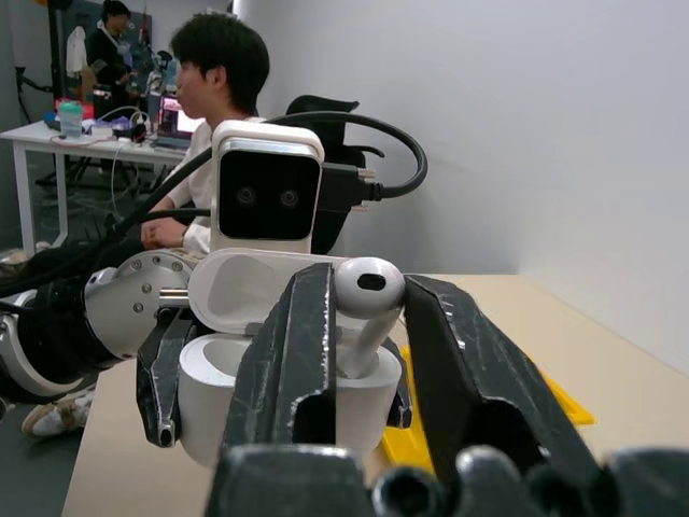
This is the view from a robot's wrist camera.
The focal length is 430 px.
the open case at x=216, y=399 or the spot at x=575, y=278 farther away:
The spot at x=575, y=278
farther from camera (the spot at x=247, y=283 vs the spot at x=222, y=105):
The spot at x=222, y=105
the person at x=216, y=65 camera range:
93 cm
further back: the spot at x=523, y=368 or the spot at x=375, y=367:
The spot at x=375, y=367
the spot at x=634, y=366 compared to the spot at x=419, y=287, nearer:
The spot at x=419, y=287
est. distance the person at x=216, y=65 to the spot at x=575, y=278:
85 cm
